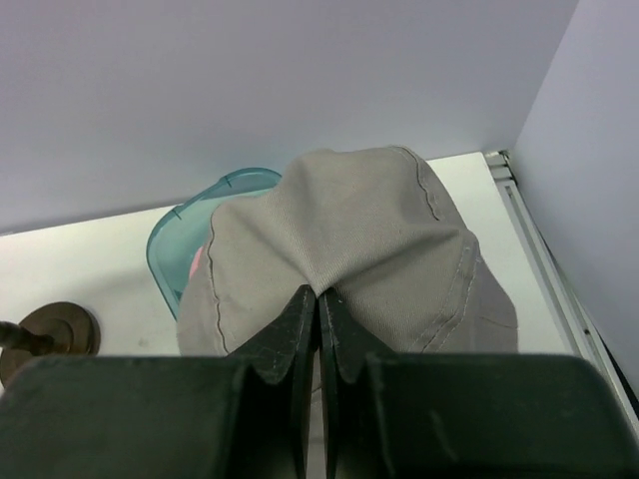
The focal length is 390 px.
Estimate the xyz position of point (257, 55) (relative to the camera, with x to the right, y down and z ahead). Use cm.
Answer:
(-7.7, -23.3, 49.8)

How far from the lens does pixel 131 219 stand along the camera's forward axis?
74.4cm

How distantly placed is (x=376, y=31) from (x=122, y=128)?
0.385 metres

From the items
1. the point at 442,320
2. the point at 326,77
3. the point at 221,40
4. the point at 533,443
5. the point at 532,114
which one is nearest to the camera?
the point at 533,443

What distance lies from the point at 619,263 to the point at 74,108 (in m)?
0.754

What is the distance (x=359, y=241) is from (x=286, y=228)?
0.030 meters

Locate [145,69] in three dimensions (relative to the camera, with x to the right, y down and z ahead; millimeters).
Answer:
(-219, -215, 497)

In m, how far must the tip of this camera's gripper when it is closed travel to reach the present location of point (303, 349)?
0.060

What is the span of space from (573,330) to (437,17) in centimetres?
47.0

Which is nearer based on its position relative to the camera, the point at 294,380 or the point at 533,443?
the point at 533,443

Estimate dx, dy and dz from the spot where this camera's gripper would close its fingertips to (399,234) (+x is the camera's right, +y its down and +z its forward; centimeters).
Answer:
(3.4, -2.0, 0.1)

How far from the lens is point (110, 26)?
444mm

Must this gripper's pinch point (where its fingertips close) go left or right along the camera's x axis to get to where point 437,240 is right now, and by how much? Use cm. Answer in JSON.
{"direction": "right", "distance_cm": 5.1}

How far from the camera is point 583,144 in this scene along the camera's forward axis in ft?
1.733

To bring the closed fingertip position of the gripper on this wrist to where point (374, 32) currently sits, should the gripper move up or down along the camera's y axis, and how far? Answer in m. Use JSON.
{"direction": "up", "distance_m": 0.277}

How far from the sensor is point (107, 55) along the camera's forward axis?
47.3cm

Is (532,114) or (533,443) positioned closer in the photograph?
(533,443)

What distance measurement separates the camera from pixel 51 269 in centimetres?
71.1

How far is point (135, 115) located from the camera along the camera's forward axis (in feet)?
1.831

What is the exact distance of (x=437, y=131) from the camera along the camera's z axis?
2.165 feet

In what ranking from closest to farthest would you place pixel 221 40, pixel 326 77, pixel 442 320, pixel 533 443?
pixel 533 443 → pixel 442 320 → pixel 221 40 → pixel 326 77

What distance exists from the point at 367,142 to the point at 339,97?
0.114m

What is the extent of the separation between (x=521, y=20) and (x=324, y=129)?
30.0 cm

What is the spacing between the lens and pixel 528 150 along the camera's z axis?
0.667 m

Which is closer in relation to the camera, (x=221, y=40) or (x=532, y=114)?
(x=221, y=40)

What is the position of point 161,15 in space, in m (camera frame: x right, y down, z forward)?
(-0.176, -0.252, 0.439)

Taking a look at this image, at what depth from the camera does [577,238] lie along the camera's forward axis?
575mm
